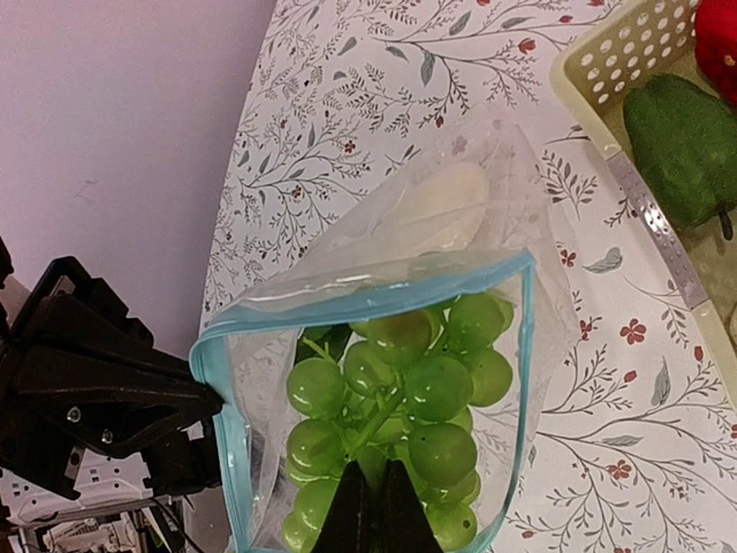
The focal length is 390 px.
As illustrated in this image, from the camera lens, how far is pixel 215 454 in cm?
45.9

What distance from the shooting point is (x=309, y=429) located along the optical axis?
0.109 metres

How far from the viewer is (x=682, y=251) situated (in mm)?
134

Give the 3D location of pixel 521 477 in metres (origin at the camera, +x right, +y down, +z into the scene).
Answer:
(0.114, 0.153, 0.255)

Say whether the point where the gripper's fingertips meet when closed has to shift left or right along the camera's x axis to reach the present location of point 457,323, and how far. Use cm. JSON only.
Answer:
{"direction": "right", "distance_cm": 2.5}

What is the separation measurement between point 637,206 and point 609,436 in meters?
0.161

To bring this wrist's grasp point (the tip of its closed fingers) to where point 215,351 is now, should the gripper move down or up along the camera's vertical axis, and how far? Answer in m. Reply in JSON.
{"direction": "up", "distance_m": 0.028}

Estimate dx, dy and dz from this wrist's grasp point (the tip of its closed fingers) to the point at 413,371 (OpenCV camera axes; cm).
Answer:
(1.1, -2.6, 1.1)

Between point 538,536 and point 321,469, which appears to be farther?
point 538,536

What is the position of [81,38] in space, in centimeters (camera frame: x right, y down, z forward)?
(-41.1, -33.5, 38.2)

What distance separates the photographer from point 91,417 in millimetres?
125

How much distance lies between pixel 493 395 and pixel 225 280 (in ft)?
1.645

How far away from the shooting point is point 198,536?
629mm

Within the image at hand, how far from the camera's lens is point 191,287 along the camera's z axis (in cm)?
62.3

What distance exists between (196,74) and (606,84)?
58.1 cm

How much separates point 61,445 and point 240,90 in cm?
61.7

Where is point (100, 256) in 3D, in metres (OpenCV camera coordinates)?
(-0.406, -0.027, 0.497)

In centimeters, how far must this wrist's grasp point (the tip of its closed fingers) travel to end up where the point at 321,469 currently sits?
2.0

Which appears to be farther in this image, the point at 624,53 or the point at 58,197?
the point at 58,197

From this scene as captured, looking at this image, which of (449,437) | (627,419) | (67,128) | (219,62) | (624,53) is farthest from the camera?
(219,62)

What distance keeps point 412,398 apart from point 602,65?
21.3cm

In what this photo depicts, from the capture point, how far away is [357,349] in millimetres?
113

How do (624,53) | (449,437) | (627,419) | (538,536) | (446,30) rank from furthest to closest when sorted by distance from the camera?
(446,30), (538,536), (627,419), (624,53), (449,437)

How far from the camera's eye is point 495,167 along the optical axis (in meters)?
0.282

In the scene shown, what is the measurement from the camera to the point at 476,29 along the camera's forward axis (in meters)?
0.297

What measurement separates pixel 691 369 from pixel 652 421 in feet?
0.139

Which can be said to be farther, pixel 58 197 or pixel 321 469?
pixel 58 197
